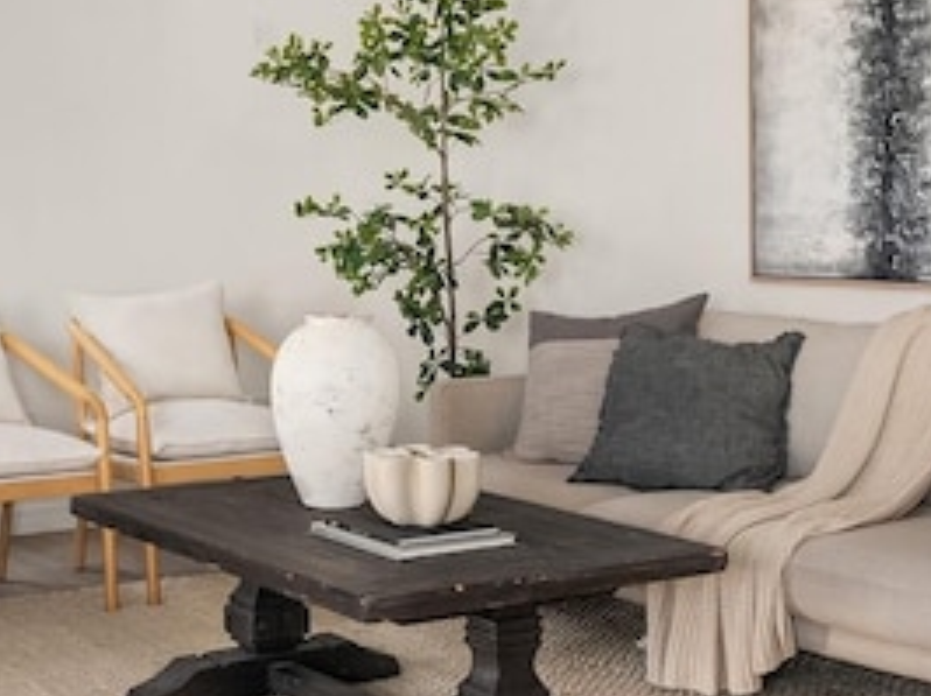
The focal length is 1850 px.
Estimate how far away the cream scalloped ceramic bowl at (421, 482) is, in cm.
369.5
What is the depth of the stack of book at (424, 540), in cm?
365.0
